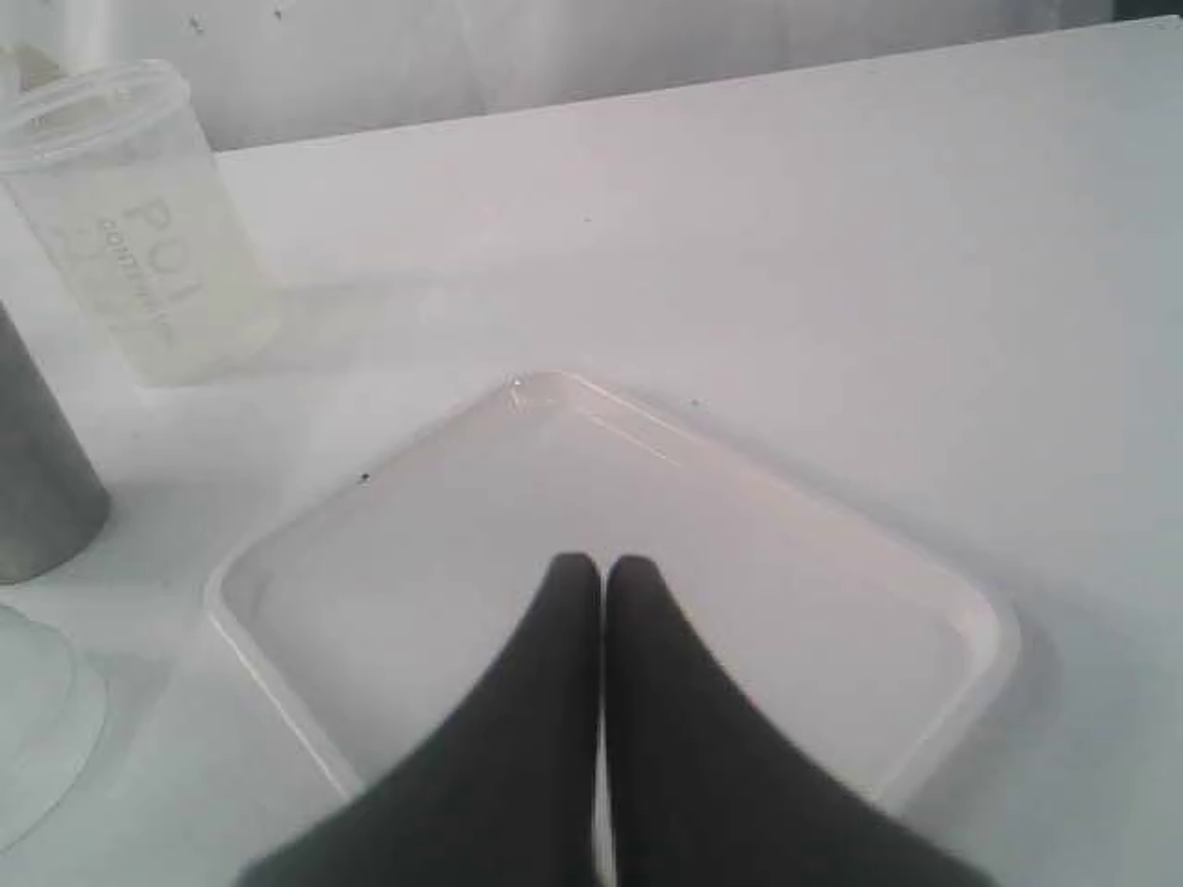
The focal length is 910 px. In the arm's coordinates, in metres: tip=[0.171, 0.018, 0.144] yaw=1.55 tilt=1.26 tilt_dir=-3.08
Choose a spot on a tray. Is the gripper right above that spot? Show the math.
Tray: at (370, 575)
Where the gripper would land: below the image
Error right in the image ≈ -0.118 m
Error up in the image ≈ 0.160 m
Image right, in the arm's axes = (cos(yaw), sin(yaw)) = (cos(1.55), sin(1.55)) = (0.021, 1.000)
Image up, in the arm's axes = (-sin(yaw), cos(yaw)) = (-1.000, 0.021)
Move = error right × image right + error up × image up = -0.118 × (0.021, 1.000) + 0.160 × (-1.000, 0.021) = (-0.162, -0.115) m
Goal = tip + move = (0.171, 0.018) + (-0.162, -0.115) = (0.009, -0.097) m
Length of the move = √((-0.162)² + (-0.115)²) = 0.199 m
Lined up (within 0.02 m)? 0.199 ≥ 0.02, so no
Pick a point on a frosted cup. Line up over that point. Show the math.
Frosted cup: at (143, 222)
Where the gripper would land: below the image
Error right in the image ≈ -0.230 m
Error up in the image ≈ 0.323 m
Image right, in the arm's axes = (cos(yaw), sin(yaw)) = (cos(1.55), sin(1.55)) = (0.021, 1.000)
Image up, in the arm's axes = (-sin(yaw), cos(yaw)) = (-1.000, 0.021)
Move = error right × image right + error up × image up = -0.230 × (0.021, 1.000) + 0.323 × (-1.000, 0.021) = (-0.328, -0.223) m
Goal = tip + move = (0.171, 0.018) + (-0.328, -0.223) = (-0.157, -0.205) m
Length of the move = √((-0.328)² + (-0.223)²) = 0.397 m
Already lined up (within 0.02 m)? 0.397 ≥ 0.02, so no
